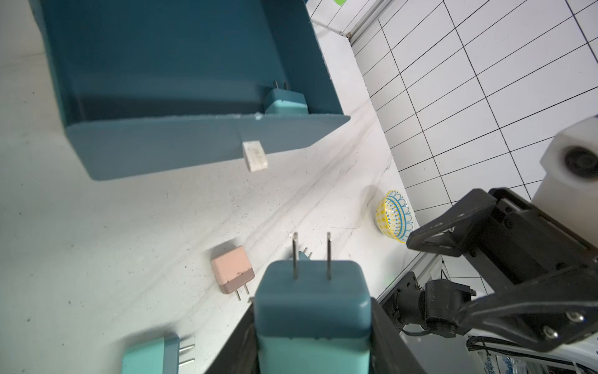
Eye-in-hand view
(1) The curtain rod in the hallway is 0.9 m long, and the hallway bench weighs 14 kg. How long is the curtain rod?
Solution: The curtain rod is 0.9 m long.
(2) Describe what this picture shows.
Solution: A gripper's camera looks over a white marble-look surface with several plug adapters, an open dark blue box and a small patterned cup, with a white tiled wall and a robot arm at the right.
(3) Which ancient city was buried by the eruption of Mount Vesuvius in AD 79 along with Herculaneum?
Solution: Pompeii was buried by that eruption.
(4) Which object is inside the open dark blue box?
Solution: A teal plug is in the box.
(5) Which one's nearer, pixel (180,355) or the teal plug at (312,311)?
Solution: teal plug at (312,311)
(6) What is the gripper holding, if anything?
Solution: It is holding a plug that is dark blue and teal, with two metal prongs.
(7) What is the distance between the teal plug at (312,311) and pixel (133,199), measured point to point, in cm? Just the number.
Solution: 27.6
